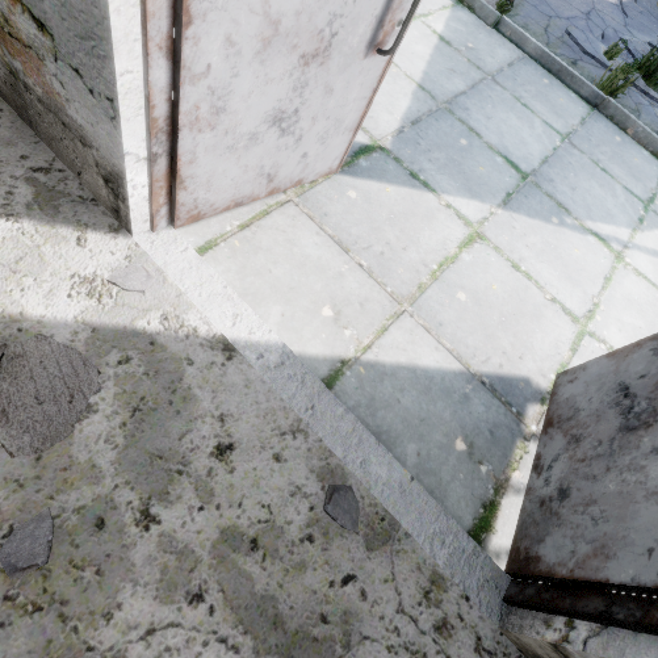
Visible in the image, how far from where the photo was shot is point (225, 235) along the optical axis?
2351mm

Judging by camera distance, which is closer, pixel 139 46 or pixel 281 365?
pixel 139 46

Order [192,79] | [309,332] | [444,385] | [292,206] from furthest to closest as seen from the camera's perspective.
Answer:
[292,206] → [444,385] → [309,332] → [192,79]

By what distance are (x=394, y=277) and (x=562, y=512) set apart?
1450 mm

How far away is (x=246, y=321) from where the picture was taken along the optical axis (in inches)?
81.6

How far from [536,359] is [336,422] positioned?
149cm

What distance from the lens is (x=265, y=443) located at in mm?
1874

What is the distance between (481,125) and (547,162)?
70cm

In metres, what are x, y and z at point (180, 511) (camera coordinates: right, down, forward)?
(-0.57, 0.69, 1.66)

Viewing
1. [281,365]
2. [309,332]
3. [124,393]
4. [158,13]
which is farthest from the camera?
[309,332]

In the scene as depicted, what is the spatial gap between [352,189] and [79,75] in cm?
177

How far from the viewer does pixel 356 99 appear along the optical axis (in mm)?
2146

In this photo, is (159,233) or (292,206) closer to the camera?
(159,233)

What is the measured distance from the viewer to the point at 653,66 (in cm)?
522

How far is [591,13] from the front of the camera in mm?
6036

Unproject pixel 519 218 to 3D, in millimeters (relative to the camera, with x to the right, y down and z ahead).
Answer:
(1503, -885, 3315)

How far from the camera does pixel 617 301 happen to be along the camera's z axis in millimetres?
3271

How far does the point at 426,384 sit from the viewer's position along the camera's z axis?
2.39 m

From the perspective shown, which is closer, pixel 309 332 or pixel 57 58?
pixel 57 58

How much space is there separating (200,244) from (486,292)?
187 centimetres

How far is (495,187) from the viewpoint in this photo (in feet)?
11.1

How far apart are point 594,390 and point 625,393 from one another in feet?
0.67

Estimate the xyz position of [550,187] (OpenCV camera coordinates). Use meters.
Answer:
(1.94, -1.26, 3.65)
